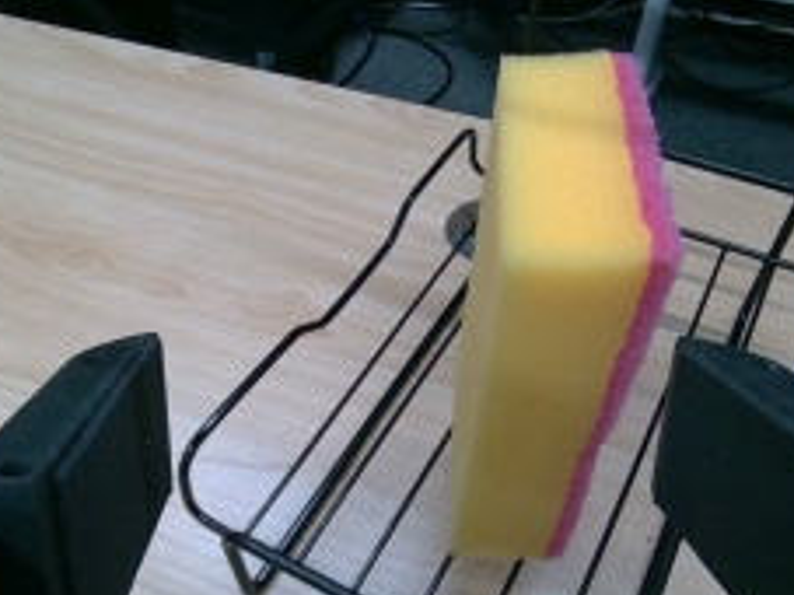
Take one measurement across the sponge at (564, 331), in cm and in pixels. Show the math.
True size ≈ 12.2 cm
Edges: (530, 554), (607, 53)
Size in the image = √((607 − 530)² + (554 − 53)²) = 507 px
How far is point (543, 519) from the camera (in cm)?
18.8
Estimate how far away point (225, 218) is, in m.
0.362
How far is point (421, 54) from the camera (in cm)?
172.3
